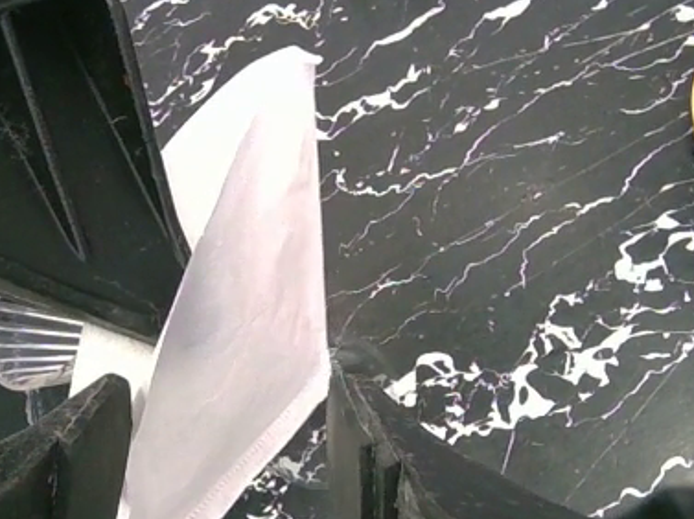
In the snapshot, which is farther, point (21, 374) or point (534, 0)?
point (534, 0)

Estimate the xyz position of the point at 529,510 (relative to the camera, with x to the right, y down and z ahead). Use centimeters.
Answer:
(1.9, 2.6, 7.7)

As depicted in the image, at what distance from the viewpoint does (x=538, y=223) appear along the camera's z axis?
408 mm

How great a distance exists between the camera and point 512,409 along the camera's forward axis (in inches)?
14.64

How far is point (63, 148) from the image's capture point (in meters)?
0.14

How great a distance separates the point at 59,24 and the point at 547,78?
1.157ft

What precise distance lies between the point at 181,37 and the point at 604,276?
39.7 cm

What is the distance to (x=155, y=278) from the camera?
6.05 inches

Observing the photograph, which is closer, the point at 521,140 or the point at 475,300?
the point at 475,300

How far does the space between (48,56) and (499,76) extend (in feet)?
1.18

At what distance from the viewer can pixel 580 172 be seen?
410mm

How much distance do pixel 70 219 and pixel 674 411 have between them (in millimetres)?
298

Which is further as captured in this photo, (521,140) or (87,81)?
(521,140)

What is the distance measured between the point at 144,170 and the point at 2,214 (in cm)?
3.2

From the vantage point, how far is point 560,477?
0.35 meters

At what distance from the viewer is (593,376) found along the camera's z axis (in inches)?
14.30

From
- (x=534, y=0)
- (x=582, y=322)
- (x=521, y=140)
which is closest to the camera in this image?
(x=582, y=322)

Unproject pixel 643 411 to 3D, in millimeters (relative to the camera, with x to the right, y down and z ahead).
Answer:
(137, 71, 348)

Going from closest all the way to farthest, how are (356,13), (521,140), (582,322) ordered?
(582,322) < (521,140) < (356,13)

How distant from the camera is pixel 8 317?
27.1 centimetres

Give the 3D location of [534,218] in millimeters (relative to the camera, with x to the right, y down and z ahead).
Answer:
(101, -22, 409)

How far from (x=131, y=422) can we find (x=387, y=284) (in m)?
0.29

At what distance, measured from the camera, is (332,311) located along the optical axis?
437 mm
